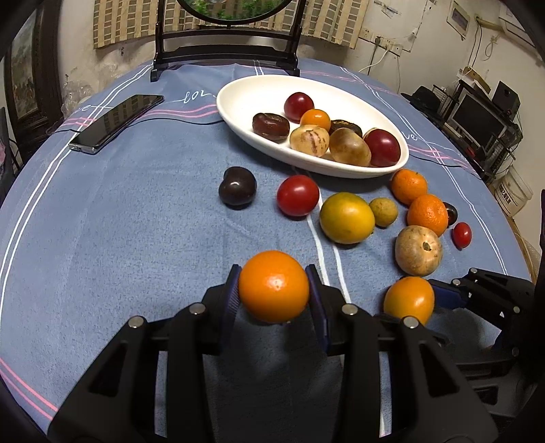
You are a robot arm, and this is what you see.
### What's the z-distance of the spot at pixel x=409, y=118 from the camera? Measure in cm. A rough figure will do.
39 cm.

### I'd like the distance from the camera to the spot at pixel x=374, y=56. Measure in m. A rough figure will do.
0.90 m.

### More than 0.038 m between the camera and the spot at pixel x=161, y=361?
Yep.

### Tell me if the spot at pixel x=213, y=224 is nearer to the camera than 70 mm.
Nope.

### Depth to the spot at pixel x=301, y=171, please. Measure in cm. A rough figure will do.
20 cm.

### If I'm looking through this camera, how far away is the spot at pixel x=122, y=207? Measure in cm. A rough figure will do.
14 cm.

